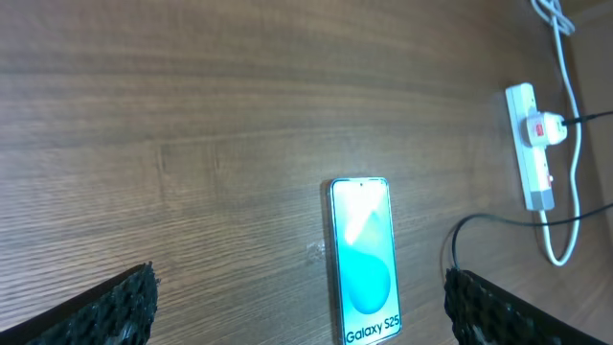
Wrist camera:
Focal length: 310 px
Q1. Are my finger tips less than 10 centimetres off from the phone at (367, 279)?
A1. No

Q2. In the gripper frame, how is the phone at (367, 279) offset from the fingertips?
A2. Right by 5.4 centimetres / down by 13.2 centimetres / forward by 13.4 centimetres

